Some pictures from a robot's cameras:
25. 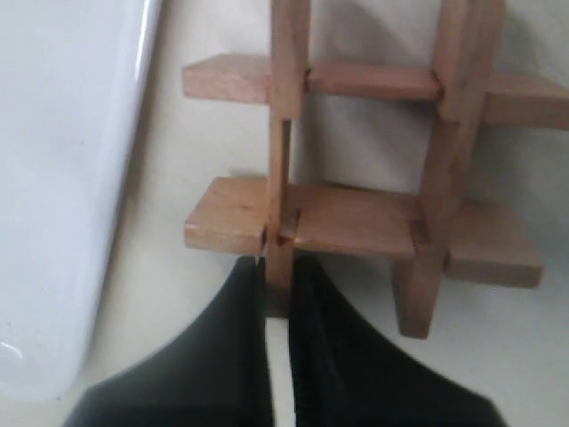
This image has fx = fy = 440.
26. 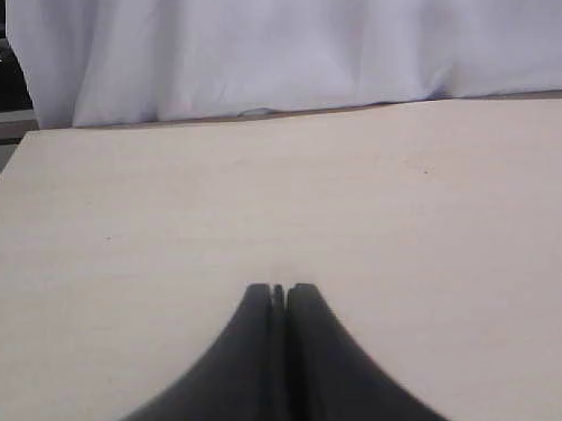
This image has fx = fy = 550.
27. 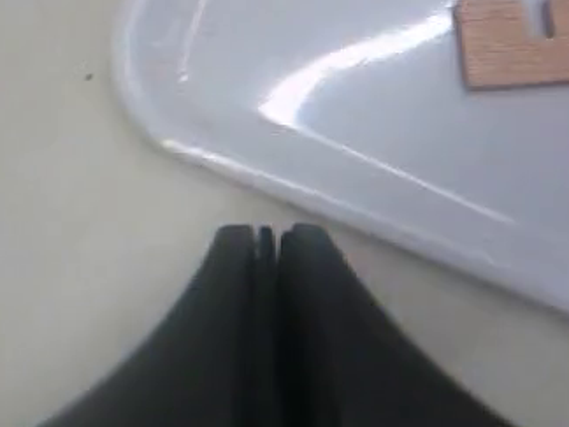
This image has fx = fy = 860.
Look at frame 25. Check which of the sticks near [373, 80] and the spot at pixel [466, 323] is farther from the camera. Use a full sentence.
Of the sticks near [373, 80] and the spot at pixel [466, 323], the one sitting further away is the spot at pixel [466, 323].
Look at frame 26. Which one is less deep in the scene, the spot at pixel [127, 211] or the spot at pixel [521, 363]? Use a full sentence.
For the spot at pixel [127, 211] versus the spot at pixel [521, 363], closer to the camera is the spot at pixel [521, 363].
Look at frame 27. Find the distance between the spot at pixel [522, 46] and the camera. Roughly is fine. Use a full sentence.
The spot at pixel [522, 46] has a depth from the camera of 24 centimeters.
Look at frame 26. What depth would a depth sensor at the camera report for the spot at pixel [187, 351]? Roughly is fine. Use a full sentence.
Relative to the camera, the spot at pixel [187, 351] sits at a depth of 37 centimeters.
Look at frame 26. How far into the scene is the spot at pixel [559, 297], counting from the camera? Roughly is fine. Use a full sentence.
Seen from the camera, the spot at pixel [559, 297] lies at a depth of 39 centimeters.
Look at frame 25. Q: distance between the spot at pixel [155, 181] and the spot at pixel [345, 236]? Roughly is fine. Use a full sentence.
In the real scene, the spot at pixel [155, 181] and the spot at pixel [345, 236] are separated by 7 centimeters, point to point.
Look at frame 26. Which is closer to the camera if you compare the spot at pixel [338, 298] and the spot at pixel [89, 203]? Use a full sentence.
Between the spot at pixel [338, 298] and the spot at pixel [89, 203], the one more in the foreground is the spot at pixel [338, 298].
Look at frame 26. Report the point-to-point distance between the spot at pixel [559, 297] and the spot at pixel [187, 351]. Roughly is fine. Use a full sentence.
The spot at pixel [187, 351] lies at a distance from the spot at pixel [559, 297] of about 26 centimeters.
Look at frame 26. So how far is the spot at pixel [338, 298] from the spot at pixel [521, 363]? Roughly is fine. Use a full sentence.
The actual distance between the spot at pixel [338, 298] and the spot at pixel [521, 363] is close to 13 centimeters.
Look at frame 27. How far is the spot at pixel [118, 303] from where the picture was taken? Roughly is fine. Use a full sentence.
As far as I can tell, the spot at pixel [118, 303] is 25 centimeters from the camera.
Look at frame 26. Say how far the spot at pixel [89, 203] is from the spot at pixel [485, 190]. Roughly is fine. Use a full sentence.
distance from the spot at pixel [89, 203] to the spot at pixel [485, 190] is roughly 38 centimeters
